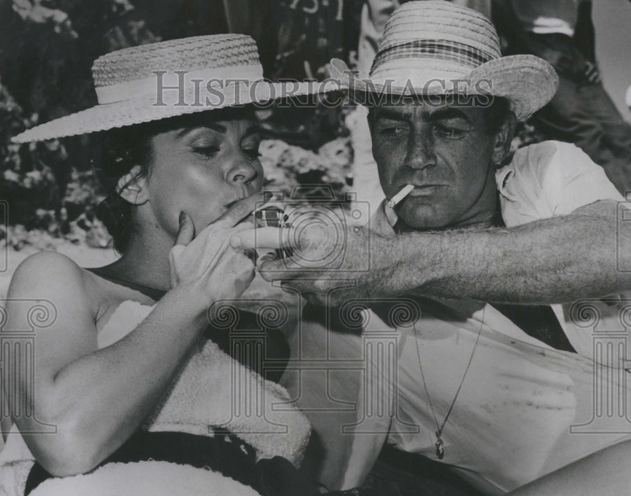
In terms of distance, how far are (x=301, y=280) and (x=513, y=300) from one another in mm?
628

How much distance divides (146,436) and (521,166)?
137 cm

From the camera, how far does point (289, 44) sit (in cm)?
259

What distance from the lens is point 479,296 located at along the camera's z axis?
242 cm

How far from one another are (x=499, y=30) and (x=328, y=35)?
21.3 inches

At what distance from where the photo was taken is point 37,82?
2.55 meters

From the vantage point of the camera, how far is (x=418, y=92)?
2.44m

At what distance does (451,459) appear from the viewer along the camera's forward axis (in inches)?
98.6

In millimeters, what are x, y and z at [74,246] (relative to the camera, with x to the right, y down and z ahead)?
(-713, -5, 2465)

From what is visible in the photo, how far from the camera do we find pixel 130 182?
8.03 feet

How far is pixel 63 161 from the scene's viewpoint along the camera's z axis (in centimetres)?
252

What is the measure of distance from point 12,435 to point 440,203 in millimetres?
1402

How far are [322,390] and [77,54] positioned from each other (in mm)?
1264

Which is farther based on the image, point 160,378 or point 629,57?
point 629,57

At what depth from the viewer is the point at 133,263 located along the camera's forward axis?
2.39 meters

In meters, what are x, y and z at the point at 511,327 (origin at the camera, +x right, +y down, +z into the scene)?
(0.59, 0.24, 2.51)

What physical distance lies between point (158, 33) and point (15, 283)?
0.86 metres

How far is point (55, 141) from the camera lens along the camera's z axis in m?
2.53

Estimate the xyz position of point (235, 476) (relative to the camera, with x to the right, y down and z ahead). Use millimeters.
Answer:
(-223, 636, 2329)
